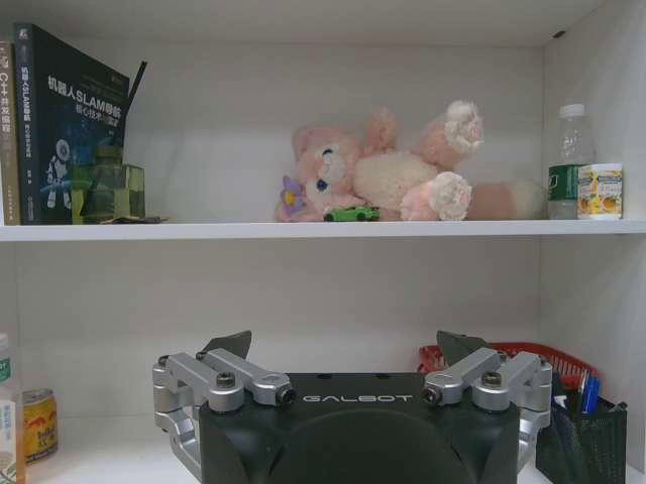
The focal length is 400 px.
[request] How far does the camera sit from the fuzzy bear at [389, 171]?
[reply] 60.4 cm
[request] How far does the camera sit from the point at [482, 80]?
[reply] 72.7 cm
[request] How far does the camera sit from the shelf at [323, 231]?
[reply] 48.6 cm
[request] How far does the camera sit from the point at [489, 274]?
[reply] 75.2 cm
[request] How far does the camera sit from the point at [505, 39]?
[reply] 69.5 cm
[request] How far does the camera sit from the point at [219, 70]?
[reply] 69.5 cm
